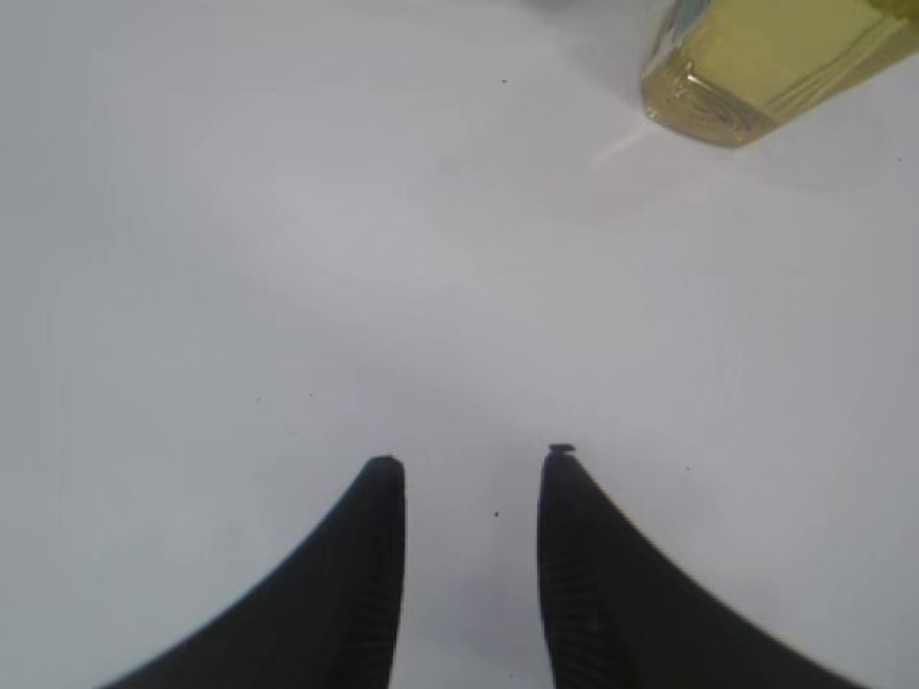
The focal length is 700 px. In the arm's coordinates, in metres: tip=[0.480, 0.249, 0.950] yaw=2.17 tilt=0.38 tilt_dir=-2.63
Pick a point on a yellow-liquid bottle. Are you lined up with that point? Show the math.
Yellow-liquid bottle: at (735, 68)
Going straight down, the gripper lands at: (451, 398)
Error right in the picture ≈ 0.100 m
Error up in the picture ≈ 0.125 m
Picture right, in the arm's axes = (cos(yaw), sin(yaw)) = (cos(2.17), sin(2.17)) = (-0.564, 0.826)
Picture up, in the arm's axes = (-sin(yaw), cos(yaw)) = (-0.826, -0.564)
Move = error right · picture right + error up · picture up = 0.100 · (-0.564, 0.826) + 0.125 · (-0.826, -0.564) = (-0.160, 0.012) m
New position = tip + move = (0.480, 0.249) + (-0.160, 0.012) = (0.320, 0.261) m
Distance to move = √((-0.160)² + 0.012²) = 0.160 m
Lined up (within 0.02 m)? 0.160 ≥ 0.02, so no
